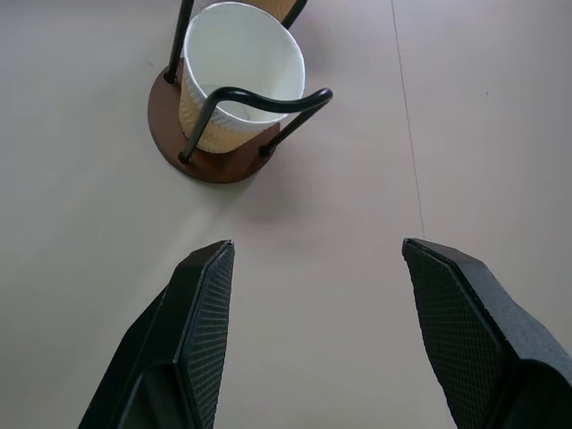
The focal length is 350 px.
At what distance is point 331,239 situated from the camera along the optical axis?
12.36 inches

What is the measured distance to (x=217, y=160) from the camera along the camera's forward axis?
0.272 meters

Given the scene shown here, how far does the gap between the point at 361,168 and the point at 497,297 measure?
0.937ft

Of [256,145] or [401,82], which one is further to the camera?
[401,82]

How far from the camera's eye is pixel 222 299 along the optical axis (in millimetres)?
85

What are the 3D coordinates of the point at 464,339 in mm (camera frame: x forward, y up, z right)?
(70, -25, 37)

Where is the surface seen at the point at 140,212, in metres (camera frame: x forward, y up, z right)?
(0.251, 0.002, -0.100)

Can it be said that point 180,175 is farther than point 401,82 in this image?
No

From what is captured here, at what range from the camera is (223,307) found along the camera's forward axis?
0.284 feet

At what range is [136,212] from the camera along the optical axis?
0.819 feet

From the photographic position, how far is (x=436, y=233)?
377mm

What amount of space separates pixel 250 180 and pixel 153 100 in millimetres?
95

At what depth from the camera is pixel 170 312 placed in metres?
0.067

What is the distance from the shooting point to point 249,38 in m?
0.238

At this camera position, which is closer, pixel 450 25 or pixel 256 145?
pixel 256 145

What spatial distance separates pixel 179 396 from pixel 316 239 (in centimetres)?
25.1

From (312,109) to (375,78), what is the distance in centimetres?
19.9

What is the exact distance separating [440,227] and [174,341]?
1.221 ft

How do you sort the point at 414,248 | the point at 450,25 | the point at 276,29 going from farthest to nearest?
the point at 450,25 → the point at 276,29 → the point at 414,248

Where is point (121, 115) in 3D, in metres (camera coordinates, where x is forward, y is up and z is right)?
(0.258, 0.073, -0.118)

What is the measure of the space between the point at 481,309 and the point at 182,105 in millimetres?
221

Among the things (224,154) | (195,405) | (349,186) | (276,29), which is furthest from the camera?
(349,186)

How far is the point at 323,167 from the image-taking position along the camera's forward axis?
12.77 inches
